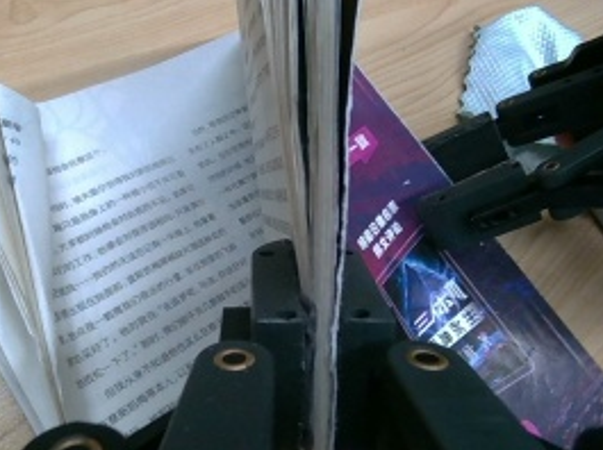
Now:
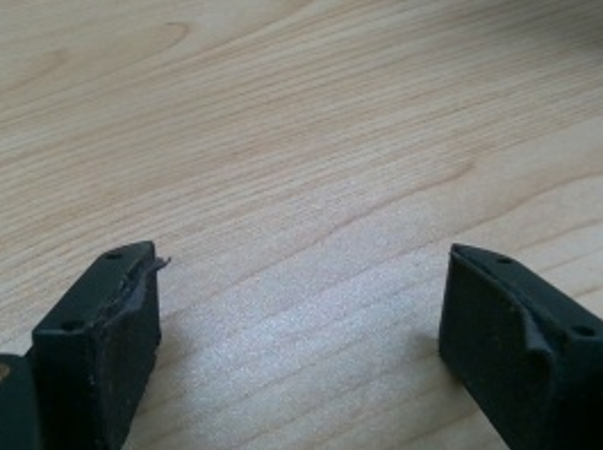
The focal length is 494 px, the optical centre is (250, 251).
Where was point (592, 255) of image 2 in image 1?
hidden
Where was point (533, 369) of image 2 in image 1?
on the gripper
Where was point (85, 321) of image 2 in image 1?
on the gripper
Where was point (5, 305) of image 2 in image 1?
out of view
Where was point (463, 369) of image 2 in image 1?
on the gripper
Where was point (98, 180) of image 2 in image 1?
out of view
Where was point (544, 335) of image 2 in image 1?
on the gripper
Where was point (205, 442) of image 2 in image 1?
out of view
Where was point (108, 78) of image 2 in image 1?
out of view
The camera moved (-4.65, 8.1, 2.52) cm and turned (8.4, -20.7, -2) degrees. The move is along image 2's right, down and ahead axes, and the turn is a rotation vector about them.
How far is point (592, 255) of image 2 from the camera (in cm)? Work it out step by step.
Same point in image 1: hidden, so can't triangulate
Estimated depth ≈ 11.7 cm
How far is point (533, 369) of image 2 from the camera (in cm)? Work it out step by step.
Same point in image 1: it moves with the camera, so can't triangulate
Estimated depth ≈ 6.3 cm
